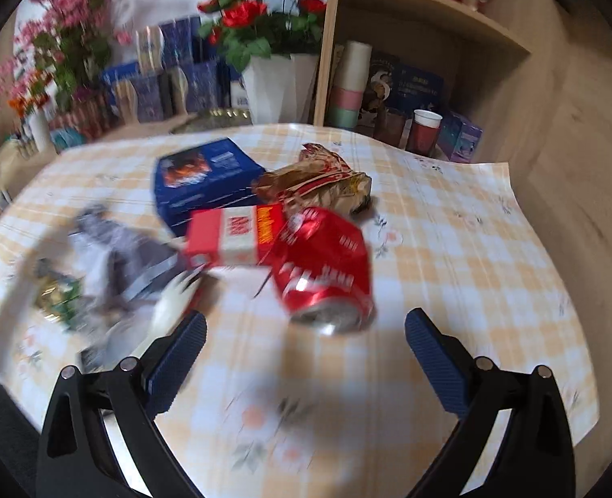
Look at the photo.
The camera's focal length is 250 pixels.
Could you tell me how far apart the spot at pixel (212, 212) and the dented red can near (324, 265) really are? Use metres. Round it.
About 0.12 m.
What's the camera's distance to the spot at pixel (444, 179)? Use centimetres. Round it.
About 41 cm.
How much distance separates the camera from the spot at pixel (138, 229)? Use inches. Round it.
About 10 in.
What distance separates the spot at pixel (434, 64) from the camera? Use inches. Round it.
About 21 in.
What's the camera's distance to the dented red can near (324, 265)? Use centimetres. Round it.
About 18 cm.
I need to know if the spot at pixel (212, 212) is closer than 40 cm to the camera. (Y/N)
Y.
